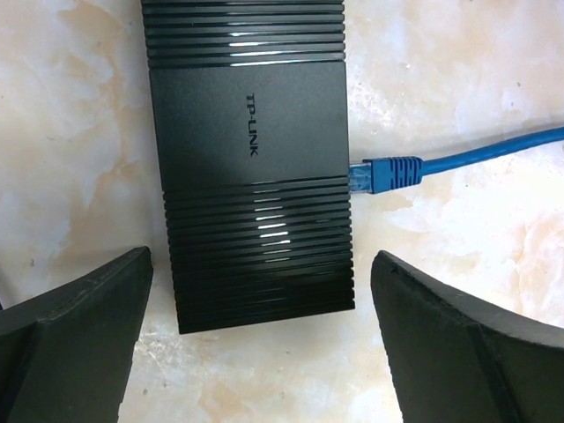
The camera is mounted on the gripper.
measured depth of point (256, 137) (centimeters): 12.6
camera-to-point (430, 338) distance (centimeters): 9.7
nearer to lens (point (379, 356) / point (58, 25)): point (58, 25)
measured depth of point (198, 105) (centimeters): 12.1
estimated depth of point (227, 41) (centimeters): 11.9
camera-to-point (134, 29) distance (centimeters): 13.6
